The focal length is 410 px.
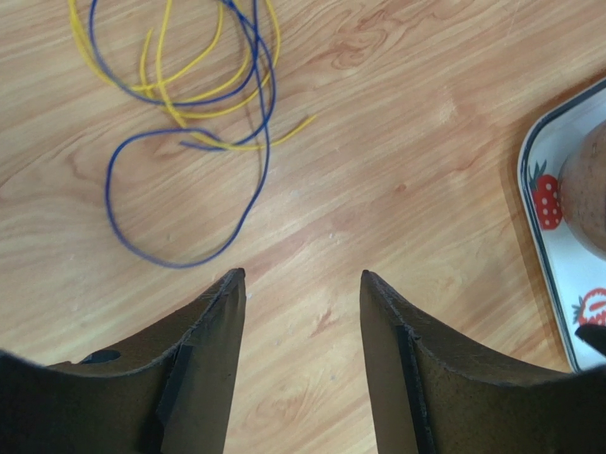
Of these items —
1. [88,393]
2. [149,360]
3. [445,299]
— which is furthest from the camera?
[445,299]

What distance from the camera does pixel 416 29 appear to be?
0.283 metres

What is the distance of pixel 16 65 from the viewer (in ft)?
0.683

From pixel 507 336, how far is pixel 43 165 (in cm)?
37.4

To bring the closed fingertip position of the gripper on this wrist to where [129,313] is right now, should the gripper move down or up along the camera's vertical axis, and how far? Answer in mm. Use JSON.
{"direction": "down", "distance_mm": 32}

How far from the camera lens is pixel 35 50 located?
8.26 inches

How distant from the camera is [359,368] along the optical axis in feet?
1.019

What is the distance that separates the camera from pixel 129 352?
7.6cm

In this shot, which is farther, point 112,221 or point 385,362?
point 112,221

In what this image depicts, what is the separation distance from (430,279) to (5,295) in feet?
0.922

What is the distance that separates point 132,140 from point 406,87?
0.605 feet

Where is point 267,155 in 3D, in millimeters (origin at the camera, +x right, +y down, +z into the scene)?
(-22, -44, 252)

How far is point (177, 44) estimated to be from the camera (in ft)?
0.763

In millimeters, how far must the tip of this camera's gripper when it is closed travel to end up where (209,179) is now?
126

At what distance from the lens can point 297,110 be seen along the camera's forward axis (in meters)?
0.263

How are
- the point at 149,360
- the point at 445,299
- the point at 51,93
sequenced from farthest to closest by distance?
the point at 445,299, the point at 51,93, the point at 149,360

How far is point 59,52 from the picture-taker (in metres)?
0.214

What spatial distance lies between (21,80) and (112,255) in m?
0.102

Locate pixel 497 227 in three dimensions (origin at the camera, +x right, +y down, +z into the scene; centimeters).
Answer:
(16.0, 0.0, 33.7)

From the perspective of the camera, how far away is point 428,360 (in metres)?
0.073

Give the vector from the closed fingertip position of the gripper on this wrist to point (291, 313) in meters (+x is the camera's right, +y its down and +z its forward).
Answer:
(-0.007, 0.039, 0.134)

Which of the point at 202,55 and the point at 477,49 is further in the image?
the point at 477,49

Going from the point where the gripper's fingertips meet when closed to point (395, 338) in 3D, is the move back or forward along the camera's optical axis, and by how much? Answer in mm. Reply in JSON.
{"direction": "back", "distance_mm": 58}

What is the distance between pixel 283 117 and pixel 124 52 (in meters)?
0.096

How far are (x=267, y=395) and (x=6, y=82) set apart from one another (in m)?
0.243

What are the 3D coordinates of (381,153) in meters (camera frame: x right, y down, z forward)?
(0.055, -0.052, 0.289)

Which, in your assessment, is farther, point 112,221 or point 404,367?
point 112,221
